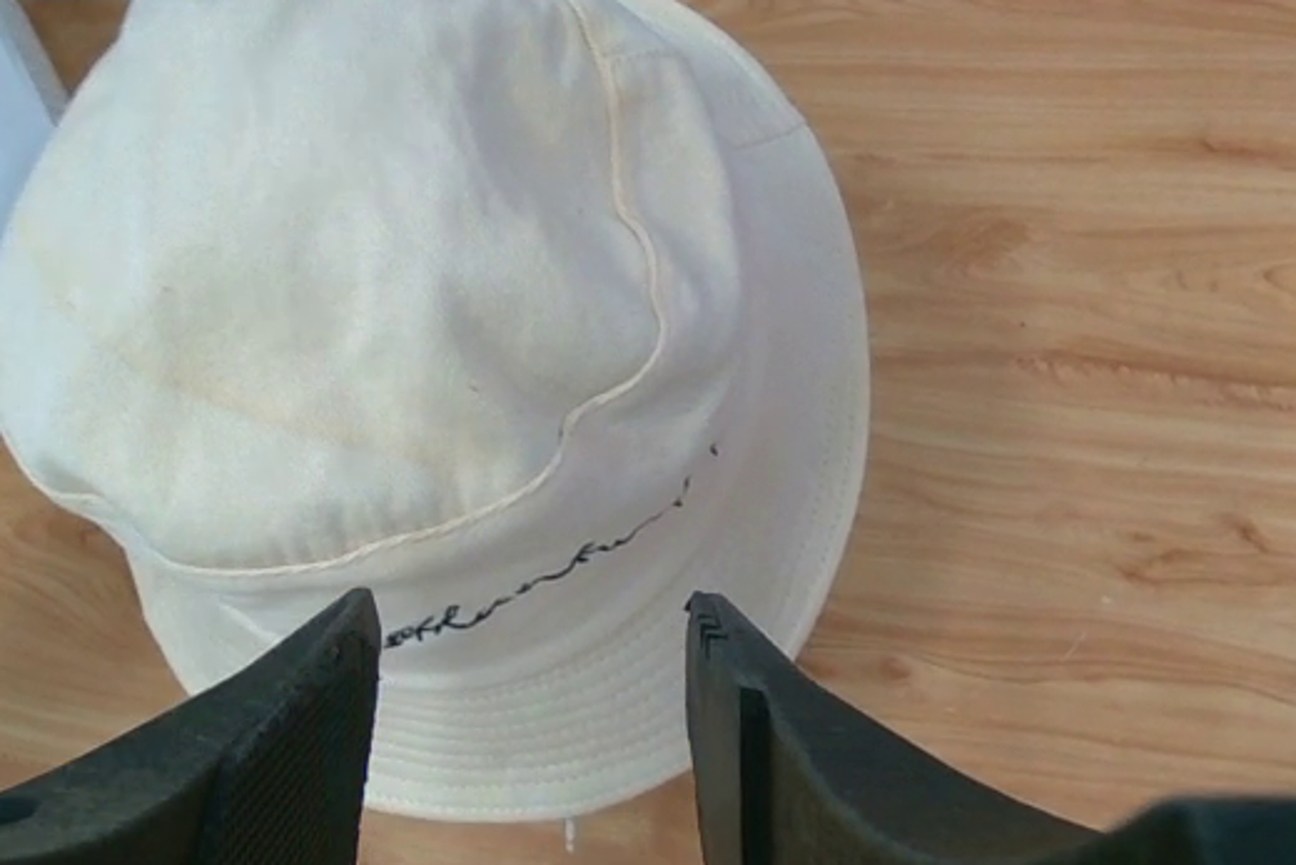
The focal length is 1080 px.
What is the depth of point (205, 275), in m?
0.196
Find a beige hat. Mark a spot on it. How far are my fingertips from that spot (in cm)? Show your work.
Where the fingertips would meet: pixel (535, 621), depth ≈ 14.9 cm
Beige hat: pixel (422, 325), depth ≈ 19.4 cm
Ahead = object depth − fingertip depth = 19.4 − 14.9 = 4.5 cm
Right of the fingertips ≈ -2.2 cm
Down from the fingertips ≈ -4.8 cm
Total distance = √(ahead² + right² + down²) = √(4.5² + (-2.2)² + (-4.8)²) = 6.9 cm
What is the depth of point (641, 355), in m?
0.211
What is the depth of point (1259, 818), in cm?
3.4
